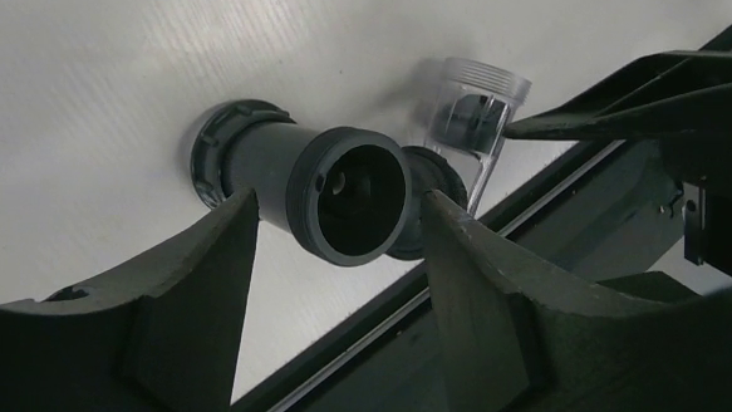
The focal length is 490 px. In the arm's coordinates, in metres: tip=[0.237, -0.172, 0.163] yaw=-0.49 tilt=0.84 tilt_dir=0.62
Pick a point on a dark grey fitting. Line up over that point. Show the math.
Dark grey fitting: pixel (350, 165)
Going straight down, the gripper lands at: (273, 163)
Error right in the picture ≈ 0.041 m
Error up in the picture ≈ -0.007 m
Picture right, in the arm's axes = (cos(yaw), sin(yaw)) = (cos(-0.49), sin(-0.49)) = (0.882, -0.471)
Picture up, in the arm's axes = (-sin(yaw), cos(yaw)) = (0.471, 0.882)
Move = error right × picture right + error up × picture up = 0.041 × (0.882, -0.471) + (-0.007) × (0.471, 0.882) = (0.033, -0.025) m
Goal = tip + move = (0.237, -0.172) + (0.033, -0.025) = (0.270, -0.197) m
Length of the move = √(0.033² + (-0.025)²) = 0.041 m
Lined up before moving (within 0.02 m)? 0.041 ≥ 0.02, so no
